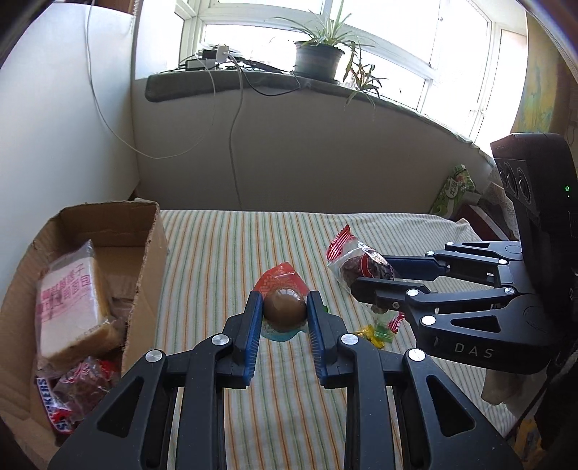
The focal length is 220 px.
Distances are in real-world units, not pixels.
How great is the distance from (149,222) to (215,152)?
41.0 centimetres

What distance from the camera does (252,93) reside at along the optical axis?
466mm

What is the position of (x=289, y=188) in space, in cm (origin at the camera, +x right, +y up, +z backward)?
(1.6, 15.9, -67.3)

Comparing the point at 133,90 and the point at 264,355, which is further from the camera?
the point at 133,90

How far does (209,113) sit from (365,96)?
1.419 ft

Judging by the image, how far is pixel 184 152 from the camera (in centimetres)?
53.5

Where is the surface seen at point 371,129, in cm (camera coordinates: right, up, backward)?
(26.4, 33.7, -58.4)

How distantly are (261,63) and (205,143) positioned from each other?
516 mm

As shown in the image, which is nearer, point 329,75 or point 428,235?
point 428,235

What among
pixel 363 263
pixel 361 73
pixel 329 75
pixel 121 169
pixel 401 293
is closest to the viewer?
pixel 401 293

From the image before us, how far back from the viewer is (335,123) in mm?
555

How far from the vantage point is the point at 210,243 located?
0.837ft

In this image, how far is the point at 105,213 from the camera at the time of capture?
0.633 ft

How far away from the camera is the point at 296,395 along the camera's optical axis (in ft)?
0.487

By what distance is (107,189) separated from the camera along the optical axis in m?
0.381

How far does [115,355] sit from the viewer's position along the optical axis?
130 millimetres

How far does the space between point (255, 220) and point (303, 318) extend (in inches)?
8.03

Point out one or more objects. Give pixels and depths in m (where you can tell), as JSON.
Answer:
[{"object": "cardboard box", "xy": [144, 260], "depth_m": 0.146}, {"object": "bread pack", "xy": [68, 300]}, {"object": "brown packed egg", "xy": [284, 307], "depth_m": 0.113}, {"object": "plant", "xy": [318, 58], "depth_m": 0.445}]
